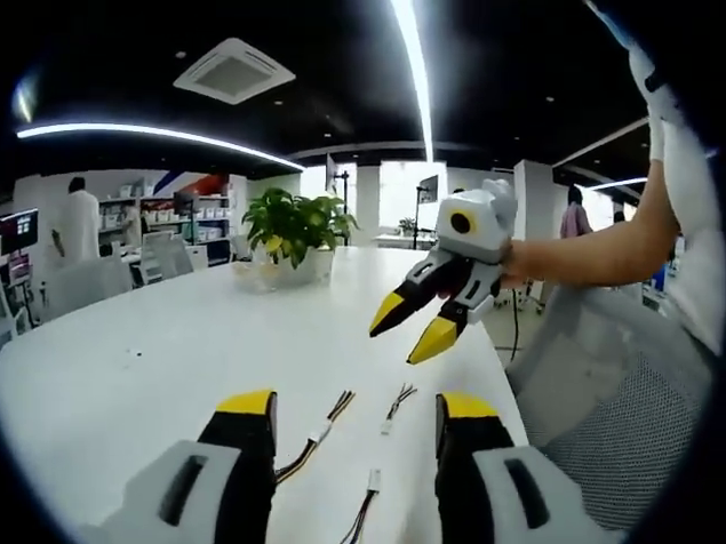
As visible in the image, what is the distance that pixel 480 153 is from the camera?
4.311m

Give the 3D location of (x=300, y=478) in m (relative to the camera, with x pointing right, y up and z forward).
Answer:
(-0.054, -0.178, 0.148)

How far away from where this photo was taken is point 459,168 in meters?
4.979

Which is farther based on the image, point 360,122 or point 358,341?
point 360,122

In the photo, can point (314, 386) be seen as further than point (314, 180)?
No

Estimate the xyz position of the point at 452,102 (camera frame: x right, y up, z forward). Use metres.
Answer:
(1.270, 2.429, 2.648)

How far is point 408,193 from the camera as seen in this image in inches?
209.80

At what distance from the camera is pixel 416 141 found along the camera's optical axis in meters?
4.395

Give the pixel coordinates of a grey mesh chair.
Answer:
(620, 428)

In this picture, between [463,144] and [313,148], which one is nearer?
[463,144]

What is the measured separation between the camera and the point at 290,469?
15.5 cm

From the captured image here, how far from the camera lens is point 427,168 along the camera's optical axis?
5.162 m

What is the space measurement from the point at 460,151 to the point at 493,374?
5.331m

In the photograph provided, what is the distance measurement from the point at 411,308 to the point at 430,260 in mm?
62

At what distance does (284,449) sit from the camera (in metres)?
0.179

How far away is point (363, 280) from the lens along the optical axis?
34.24 inches

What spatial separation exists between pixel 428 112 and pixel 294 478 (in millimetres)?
3725

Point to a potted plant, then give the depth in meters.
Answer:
(294, 228), 0.729 meters

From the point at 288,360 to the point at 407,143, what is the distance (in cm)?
509.6

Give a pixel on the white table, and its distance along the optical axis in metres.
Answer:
(168, 342), 0.343 metres
